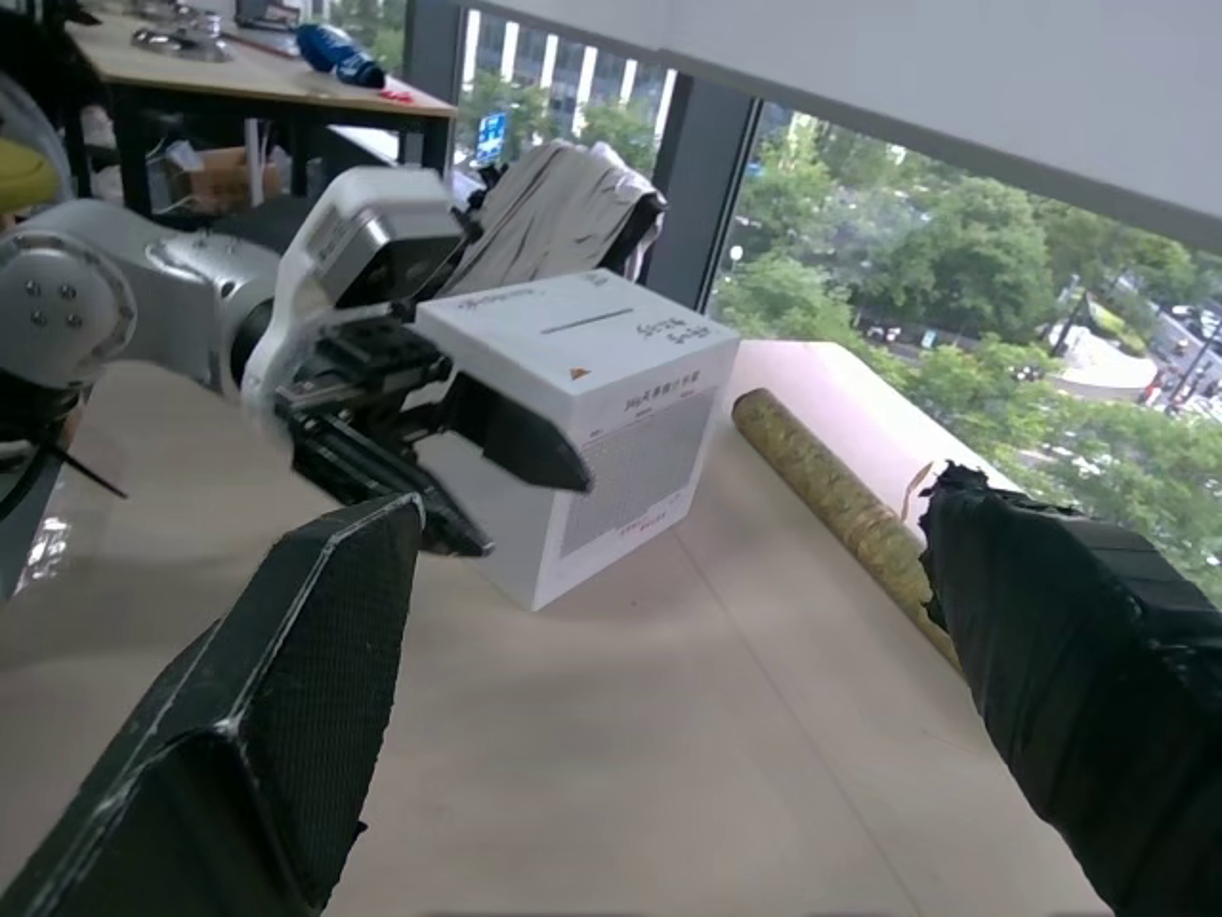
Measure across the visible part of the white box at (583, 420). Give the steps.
Actual span ≈ 17.8 cm
Edge pixels: (557, 280), (609, 561)
Span in pixels = √((609 − 557)² + (561 − 280)²) = 286 px
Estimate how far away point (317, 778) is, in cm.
6.9
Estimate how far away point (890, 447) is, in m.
0.68
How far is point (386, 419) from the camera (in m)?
0.29
